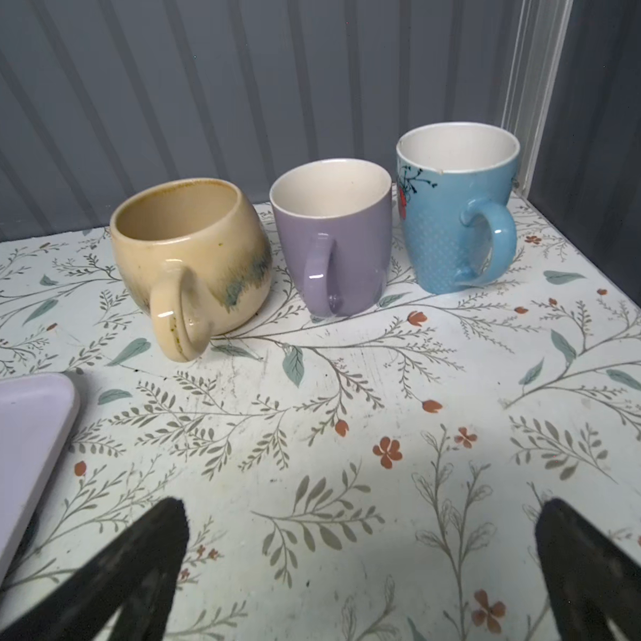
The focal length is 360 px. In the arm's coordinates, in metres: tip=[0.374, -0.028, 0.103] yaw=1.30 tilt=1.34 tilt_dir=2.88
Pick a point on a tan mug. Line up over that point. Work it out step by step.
Tan mug: pixel (190, 255)
Where the gripper would land: (370, 614)
Error right in the image ≈ -0.102 m
Error up in the image ≈ 0.146 m
Image right, in the arm's axes = (cos(yaw), sin(yaw)) = (cos(1.30), sin(1.30)) = (0.267, 0.964)
Image up, in the arm's axes = (-sin(yaw), cos(yaw)) = (-0.964, 0.267)
Move = error right × image right + error up × image up = -0.102 × (0.267, 0.964) + 0.146 × (-0.964, 0.267) = (-0.168, -0.059) m
Goal = tip + move = (0.374, -0.028) + (-0.168, -0.059) = (0.206, -0.087) m
Distance to move = √((-0.168)² + (-0.059)²) = 0.178 m
Lined up already (within 0.02 m)? 0.178 ≥ 0.02, so no
